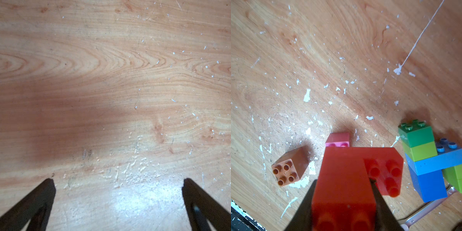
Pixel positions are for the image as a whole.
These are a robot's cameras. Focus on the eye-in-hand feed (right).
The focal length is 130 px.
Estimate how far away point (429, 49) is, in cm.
18.2
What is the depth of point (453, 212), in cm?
20.8
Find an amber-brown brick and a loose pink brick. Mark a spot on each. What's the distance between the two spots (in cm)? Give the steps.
Amber-brown brick: at (290, 168), depth ≈ 17.3 cm
Loose pink brick: at (338, 139), depth ≈ 17.6 cm
Gap in the image plane ≈ 7.3 cm
Depth gap = 17.6 - 17.3 = 0.3 cm
Total distance = √(gap in the image plane² + depth gap²) = √(7.3² + 0.3²) = 7.3 cm
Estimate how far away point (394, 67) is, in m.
0.19
